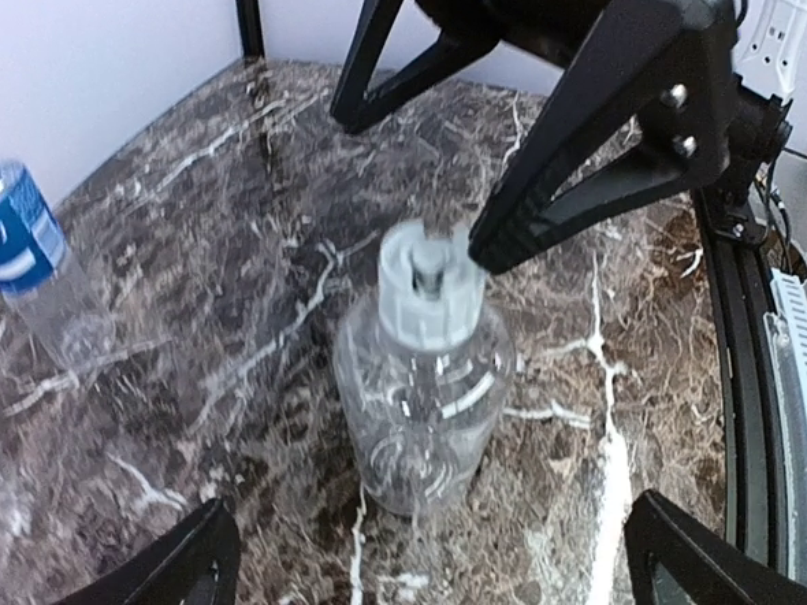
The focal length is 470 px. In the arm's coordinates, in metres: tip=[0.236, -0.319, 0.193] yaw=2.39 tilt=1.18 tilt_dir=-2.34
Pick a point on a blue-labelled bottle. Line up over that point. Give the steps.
Blue-labelled bottle: pixel (44, 284)
Going straight down, the gripper lands at: (419, 595)
Error right in the picture ≈ -0.251 m
Error up in the picture ≈ 0.139 m
Picture right, in the arm's axes = (cos(yaw), sin(yaw)) = (cos(2.39), sin(2.39)) = (-0.731, 0.683)
Picture up, in the arm's axes = (-sin(yaw), cos(yaw)) = (-0.683, -0.731)
Move = error right × picture right + error up × picture up = -0.251 × (-0.731, 0.683) + 0.139 × (-0.683, -0.731) = (0.089, -0.273) m
New position = tip + move = (0.236, -0.319) + (0.089, -0.273) = (0.325, -0.592) m
Length of the move = √(0.089² + (-0.273)²) = 0.287 m
Lined up before moving (within 0.02 m)? 0.287 ≥ 0.02, so no
